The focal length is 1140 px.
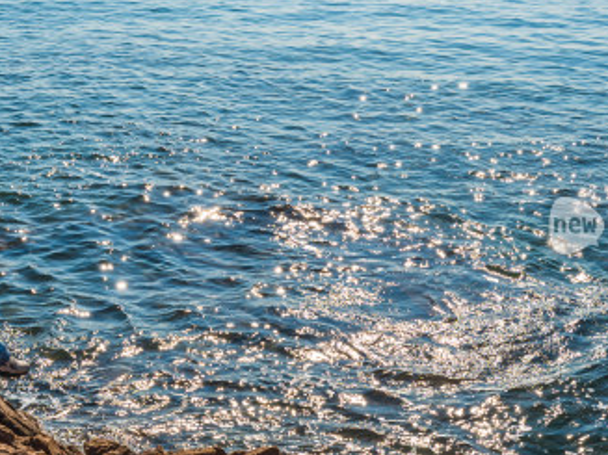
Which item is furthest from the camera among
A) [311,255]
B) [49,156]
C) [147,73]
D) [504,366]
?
[147,73]

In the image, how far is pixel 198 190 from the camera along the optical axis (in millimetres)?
22092

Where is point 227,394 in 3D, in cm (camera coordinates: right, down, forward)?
(-99, 216, 1467)

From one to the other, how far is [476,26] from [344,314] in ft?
80.9

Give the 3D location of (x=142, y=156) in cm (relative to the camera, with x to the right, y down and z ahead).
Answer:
(-348, -152, 2424)

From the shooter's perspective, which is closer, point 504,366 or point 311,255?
point 504,366

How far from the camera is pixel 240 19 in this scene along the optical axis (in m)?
39.9

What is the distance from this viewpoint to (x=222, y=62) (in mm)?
33214

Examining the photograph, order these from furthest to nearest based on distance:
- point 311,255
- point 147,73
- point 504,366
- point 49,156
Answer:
point 147,73 → point 49,156 → point 311,255 → point 504,366

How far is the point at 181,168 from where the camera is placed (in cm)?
2350

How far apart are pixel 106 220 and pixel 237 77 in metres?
11.8

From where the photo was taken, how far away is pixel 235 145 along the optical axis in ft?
82.9

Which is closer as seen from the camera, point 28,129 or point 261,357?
point 261,357

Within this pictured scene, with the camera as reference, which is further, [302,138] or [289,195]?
[302,138]

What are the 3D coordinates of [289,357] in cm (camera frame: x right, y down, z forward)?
(-21, 179, 1568)

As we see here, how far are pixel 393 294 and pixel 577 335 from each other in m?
2.82

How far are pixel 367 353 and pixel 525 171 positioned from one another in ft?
31.2

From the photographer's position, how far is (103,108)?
28145mm

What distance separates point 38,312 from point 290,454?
521 cm

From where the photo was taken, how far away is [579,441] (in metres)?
13.9

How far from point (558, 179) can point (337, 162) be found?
4.52 metres

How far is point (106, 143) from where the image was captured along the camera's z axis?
25201 mm

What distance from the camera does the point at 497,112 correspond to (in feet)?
94.1
